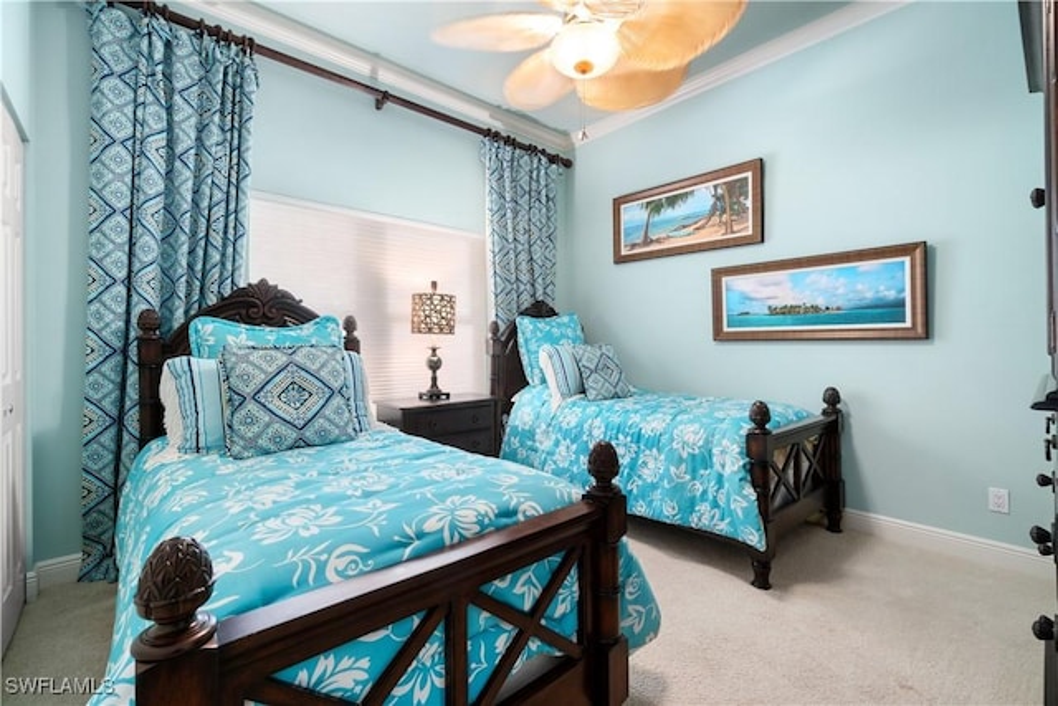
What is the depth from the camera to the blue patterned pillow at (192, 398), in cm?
192.1
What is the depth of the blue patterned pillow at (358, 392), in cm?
229.3
